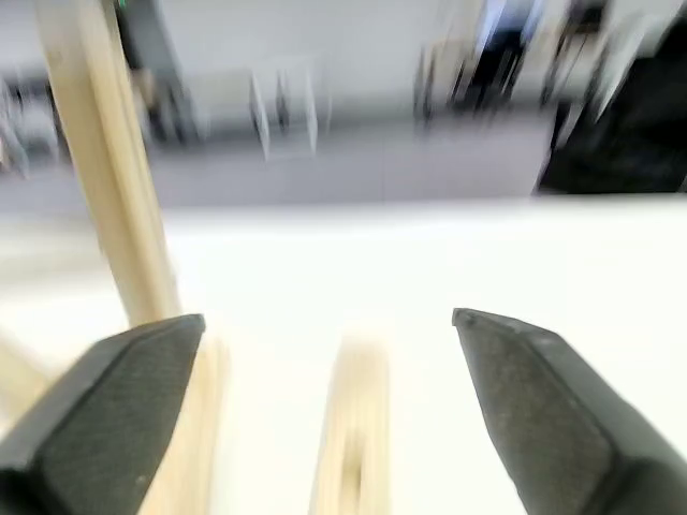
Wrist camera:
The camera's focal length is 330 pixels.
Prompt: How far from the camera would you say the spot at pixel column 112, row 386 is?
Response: around 6.0 cm

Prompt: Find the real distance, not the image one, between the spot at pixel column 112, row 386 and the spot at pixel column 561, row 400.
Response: around 8.0 cm

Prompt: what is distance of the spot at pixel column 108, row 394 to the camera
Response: around 6.0 cm

